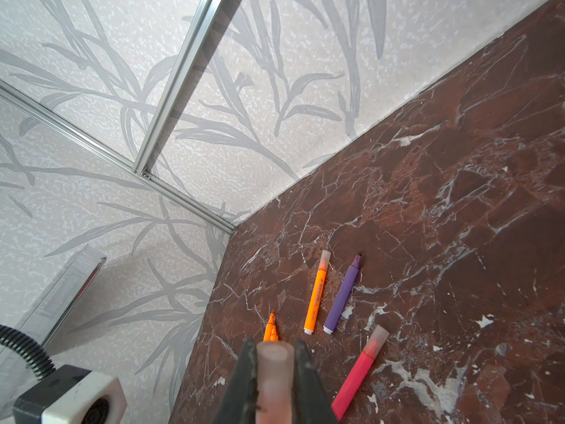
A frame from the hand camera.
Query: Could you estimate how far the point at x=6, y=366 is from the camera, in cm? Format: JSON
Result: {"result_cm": 46.0}
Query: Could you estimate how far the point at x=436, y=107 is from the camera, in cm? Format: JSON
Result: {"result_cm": 41.6}
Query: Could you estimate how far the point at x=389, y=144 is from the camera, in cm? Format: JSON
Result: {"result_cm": 46.2}
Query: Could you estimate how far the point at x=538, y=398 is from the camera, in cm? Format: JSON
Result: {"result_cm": 18.8}
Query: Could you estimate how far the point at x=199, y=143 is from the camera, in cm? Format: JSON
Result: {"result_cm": 70.2}
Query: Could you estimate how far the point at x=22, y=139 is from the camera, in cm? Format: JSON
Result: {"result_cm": 64.7}
